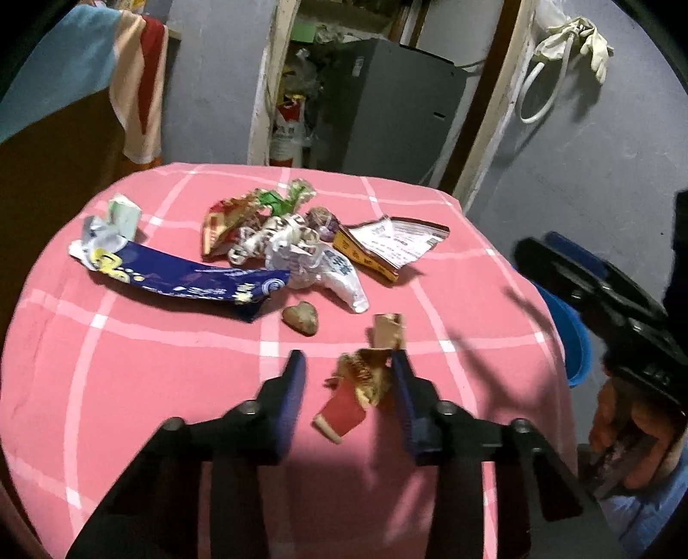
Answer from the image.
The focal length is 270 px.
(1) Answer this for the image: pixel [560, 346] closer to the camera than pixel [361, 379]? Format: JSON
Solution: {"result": false}
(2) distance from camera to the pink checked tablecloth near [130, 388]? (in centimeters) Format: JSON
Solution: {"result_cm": 8.8}
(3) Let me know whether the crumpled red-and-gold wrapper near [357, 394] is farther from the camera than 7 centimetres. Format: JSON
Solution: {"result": true}
